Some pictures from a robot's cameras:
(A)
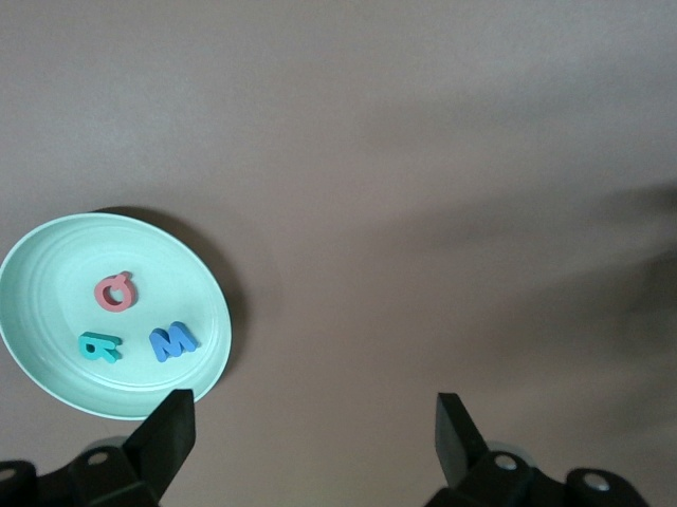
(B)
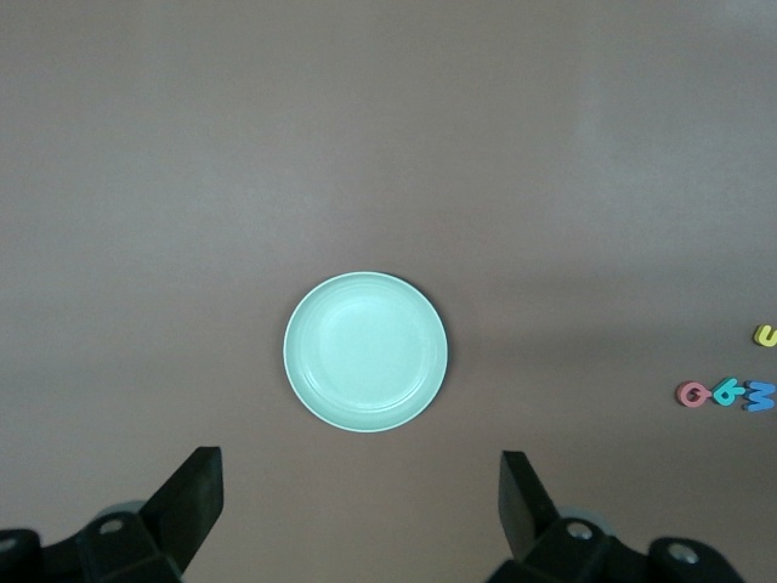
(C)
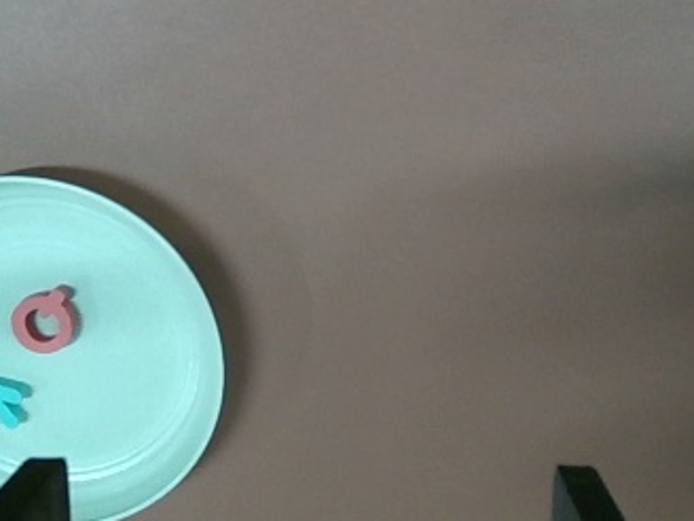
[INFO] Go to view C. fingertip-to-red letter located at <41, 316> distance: 313 mm
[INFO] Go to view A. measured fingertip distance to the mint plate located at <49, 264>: 312 mm
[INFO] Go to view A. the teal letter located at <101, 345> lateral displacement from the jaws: left 211 mm
